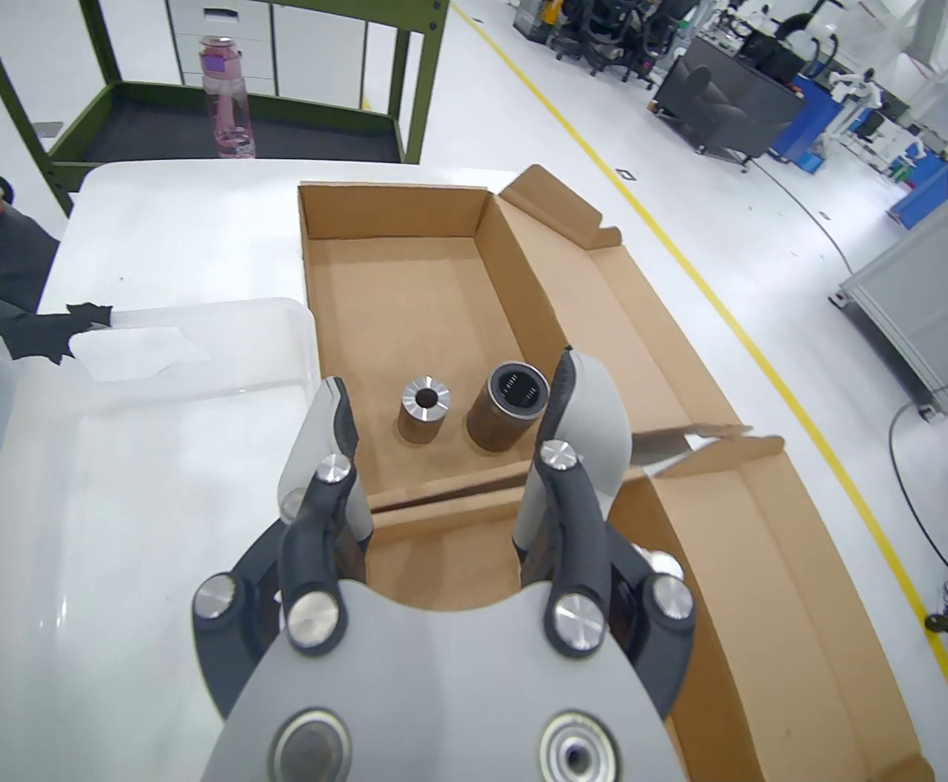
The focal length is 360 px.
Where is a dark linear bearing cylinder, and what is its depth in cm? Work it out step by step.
Location: (512, 400)
Edge pixels: (484, 448), (531, 366)
Span in the image = √((531 − 484)² + (448 − 366)²) = 95 px
Physical span ≈ 8.2 cm
Distance = focal length × physical span / span in the image = 360 × 8.2 / 95 = 31.1 cm
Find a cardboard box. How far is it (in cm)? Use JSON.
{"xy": [788, 693], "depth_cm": 22.7}
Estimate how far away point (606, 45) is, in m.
2.987
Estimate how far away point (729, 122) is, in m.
2.564
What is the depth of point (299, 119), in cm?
83.0
